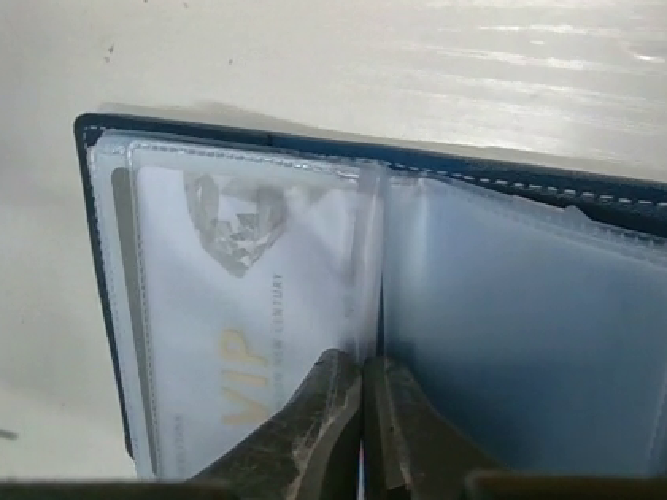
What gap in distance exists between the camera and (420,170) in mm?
135

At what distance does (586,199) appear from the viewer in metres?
0.118

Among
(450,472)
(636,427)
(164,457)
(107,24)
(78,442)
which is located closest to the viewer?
(450,472)

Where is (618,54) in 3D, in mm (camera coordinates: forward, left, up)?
(111, -47, 32)

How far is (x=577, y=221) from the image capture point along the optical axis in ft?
0.387

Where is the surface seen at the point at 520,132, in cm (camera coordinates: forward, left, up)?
(12.4, -3.4, 2.1)

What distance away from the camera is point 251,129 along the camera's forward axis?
0.508ft

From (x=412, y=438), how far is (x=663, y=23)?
0.076 metres

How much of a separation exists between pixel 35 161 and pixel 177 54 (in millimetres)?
65

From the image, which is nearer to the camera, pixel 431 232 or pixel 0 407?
pixel 431 232

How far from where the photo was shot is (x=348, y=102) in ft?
0.460

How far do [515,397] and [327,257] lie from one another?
0.154 feet

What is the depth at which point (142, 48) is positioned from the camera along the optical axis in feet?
0.539

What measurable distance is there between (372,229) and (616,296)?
0.156 ft

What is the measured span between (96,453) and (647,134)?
19.9 centimetres

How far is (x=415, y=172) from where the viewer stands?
0.135 meters

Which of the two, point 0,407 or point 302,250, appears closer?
point 302,250

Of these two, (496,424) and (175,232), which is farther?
(175,232)

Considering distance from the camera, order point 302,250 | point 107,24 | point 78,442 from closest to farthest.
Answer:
point 302,250 → point 107,24 → point 78,442

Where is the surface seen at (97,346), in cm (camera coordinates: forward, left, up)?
(21.2, 7.1, -3.0)

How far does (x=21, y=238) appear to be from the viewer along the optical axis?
21.3 centimetres

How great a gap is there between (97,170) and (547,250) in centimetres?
11.1

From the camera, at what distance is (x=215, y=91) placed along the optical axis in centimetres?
15.7
